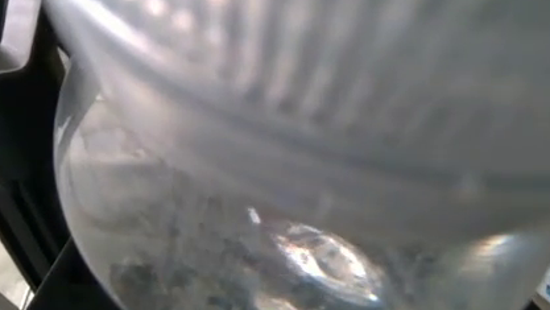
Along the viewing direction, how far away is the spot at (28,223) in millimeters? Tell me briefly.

Looks like 239mm.

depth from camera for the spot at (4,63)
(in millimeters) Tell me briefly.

Estimated at 181mm.

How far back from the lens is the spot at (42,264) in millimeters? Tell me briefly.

The camera is 257mm from the spot at (42,264).

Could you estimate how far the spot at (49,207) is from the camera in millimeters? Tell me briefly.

I'd say 241mm.

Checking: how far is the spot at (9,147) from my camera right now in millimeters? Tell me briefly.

The spot at (9,147) sits about 205mm away.

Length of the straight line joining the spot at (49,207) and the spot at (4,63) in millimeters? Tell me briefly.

The distance is about 96mm.

